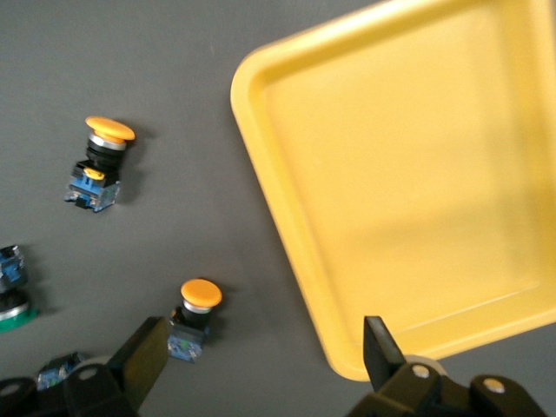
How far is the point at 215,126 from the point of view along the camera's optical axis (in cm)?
31.0

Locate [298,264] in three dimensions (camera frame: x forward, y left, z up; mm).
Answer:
(313, -17, -51)

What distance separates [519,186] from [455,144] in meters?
0.080

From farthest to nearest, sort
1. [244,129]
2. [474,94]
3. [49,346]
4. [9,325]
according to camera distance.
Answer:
[49,346] → [9,325] → [474,94] → [244,129]

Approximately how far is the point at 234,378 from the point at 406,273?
8.81 inches

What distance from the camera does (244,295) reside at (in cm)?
35.4

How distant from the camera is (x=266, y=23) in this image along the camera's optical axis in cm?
28.8

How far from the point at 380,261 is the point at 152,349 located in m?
0.259

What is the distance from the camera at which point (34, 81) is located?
29.8 centimetres

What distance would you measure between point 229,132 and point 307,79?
8.4 cm

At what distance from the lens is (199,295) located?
0.328m

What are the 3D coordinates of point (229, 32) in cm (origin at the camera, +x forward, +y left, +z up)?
(29.0, 4.4, 15.4)

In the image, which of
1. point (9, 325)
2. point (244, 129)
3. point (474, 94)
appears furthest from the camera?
point (9, 325)

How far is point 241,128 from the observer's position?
0.916 ft

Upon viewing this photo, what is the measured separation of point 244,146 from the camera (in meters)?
0.315

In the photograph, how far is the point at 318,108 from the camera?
304 mm

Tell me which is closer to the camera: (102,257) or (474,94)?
(474,94)

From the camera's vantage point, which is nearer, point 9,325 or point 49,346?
point 9,325

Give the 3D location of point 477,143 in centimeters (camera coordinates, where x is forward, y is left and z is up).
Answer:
(31.5, -18.6, 6.2)

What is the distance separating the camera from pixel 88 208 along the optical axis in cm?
32.8

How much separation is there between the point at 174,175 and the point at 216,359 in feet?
0.686

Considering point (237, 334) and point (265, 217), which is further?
point (237, 334)

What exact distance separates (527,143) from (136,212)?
0.379 meters
